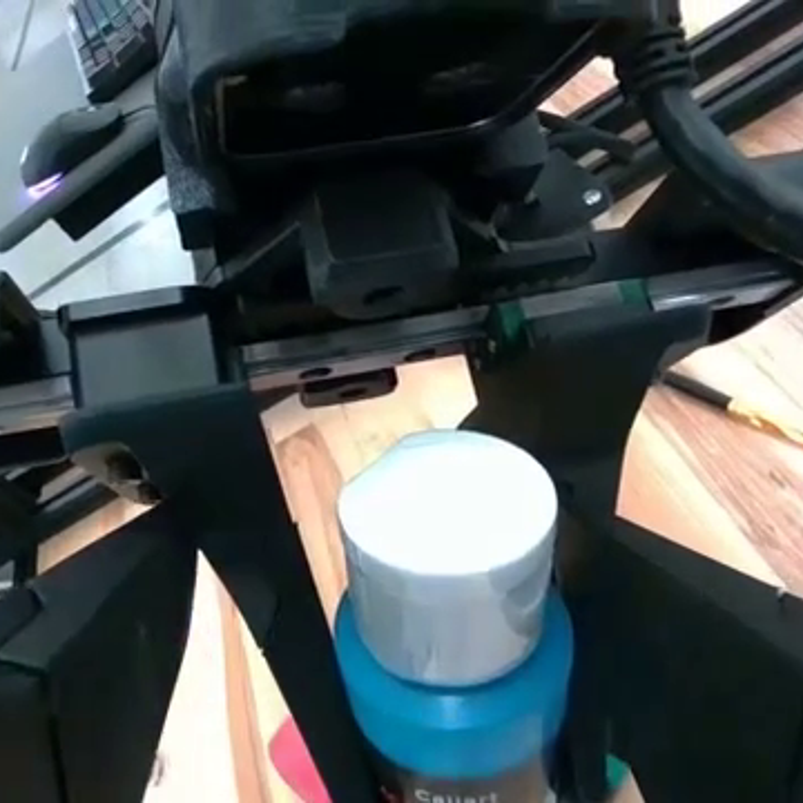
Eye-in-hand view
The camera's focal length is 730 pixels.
For the fingers to line up with the small blue bottle at (451, 616), the hand should shift 0.6 cm right.
In the wrist camera image, pointing straight at the white cap at (451, 502) requires the gripper to move up.
The small blue bottle at (451, 616) sits 8.3 cm from the camera.
